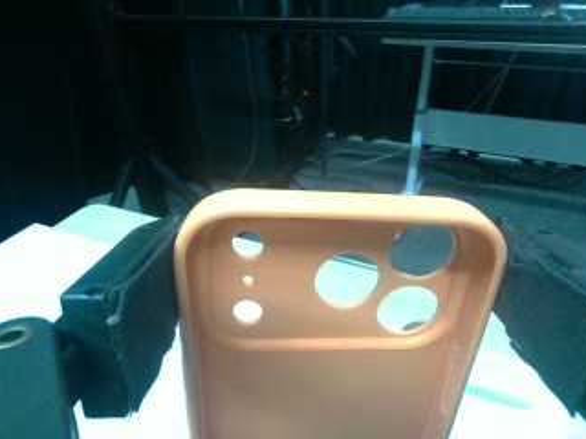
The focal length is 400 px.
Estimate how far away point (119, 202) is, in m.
1.534
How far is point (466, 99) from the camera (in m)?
1.752
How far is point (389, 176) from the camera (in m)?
1.962
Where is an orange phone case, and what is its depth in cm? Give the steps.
Position in the image: (303, 370)
Edges: (182, 314), (488, 314)
Size in pixels = 488 − 182 = 306 px
True size ≈ 6.8 cm
Depth = focal length × true size ÷ size in pixels = 400 × 6.8 ÷ 306 = 8.9 cm
